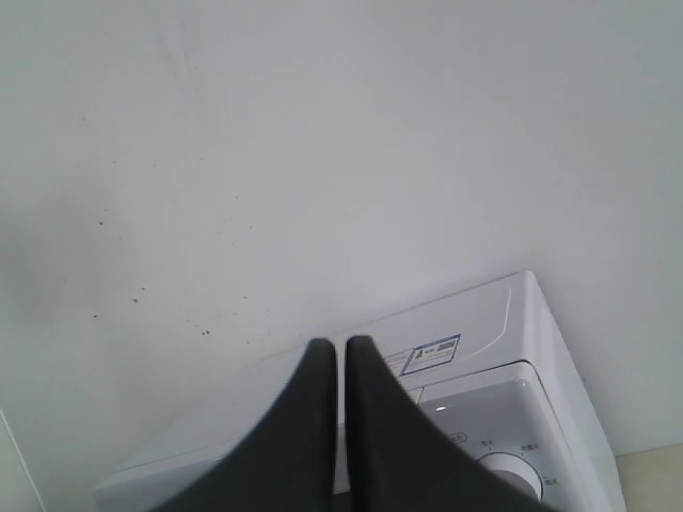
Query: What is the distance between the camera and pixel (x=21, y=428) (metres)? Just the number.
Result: 0.969
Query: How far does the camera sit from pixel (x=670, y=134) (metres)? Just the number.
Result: 0.559
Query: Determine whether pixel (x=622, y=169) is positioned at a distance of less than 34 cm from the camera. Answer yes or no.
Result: no
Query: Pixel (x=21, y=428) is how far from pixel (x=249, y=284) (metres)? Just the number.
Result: 0.568
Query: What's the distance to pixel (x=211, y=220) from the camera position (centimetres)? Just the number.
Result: 76.0
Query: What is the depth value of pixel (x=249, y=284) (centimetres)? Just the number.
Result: 76.4
